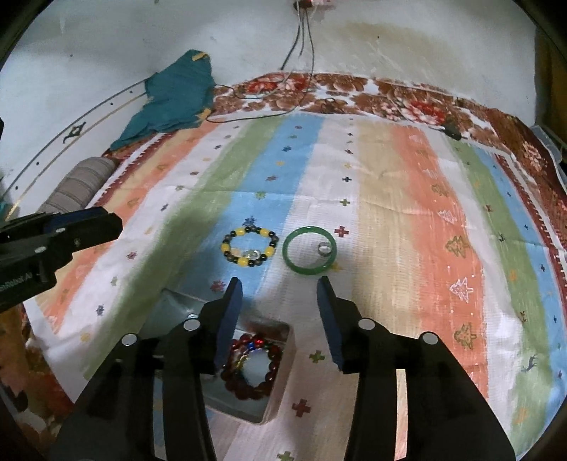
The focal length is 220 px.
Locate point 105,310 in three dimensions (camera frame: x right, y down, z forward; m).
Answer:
(-0.279, 0.123, 0.240)

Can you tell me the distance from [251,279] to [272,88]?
0.846 meters

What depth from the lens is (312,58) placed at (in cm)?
70.7

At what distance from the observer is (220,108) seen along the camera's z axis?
75.7 cm

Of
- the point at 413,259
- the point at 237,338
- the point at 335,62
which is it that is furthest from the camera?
the point at 335,62

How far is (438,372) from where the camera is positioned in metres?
0.046

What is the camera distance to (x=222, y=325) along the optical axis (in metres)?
0.080

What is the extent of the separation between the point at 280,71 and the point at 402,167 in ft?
2.489

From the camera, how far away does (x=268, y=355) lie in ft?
0.666

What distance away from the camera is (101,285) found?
270mm

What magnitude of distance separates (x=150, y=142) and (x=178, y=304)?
28.94 inches

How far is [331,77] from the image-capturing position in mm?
722

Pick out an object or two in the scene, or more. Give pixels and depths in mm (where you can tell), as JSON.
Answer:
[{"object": "dark red bracelet", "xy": [252, 369]}, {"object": "green bangle", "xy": [309, 256]}, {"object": "striped bedspread", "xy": [408, 220], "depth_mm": 295}, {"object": "box", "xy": [280, 358]}, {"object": "yellow-and-black bracelet", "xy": [248, 246]}]

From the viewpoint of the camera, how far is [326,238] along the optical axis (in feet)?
0.968

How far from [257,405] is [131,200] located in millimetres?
494

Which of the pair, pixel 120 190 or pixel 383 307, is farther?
pixel 120 190

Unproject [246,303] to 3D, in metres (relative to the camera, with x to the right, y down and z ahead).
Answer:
(-0.044, 0.086, 0.251)

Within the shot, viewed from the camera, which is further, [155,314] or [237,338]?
[237,338]
